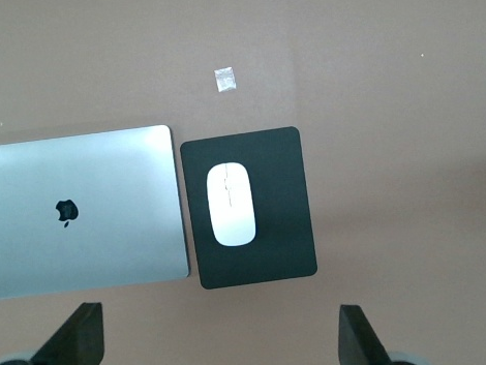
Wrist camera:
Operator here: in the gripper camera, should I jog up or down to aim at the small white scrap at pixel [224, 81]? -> up
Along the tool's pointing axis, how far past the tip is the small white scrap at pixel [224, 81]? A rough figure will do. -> about 38 cm
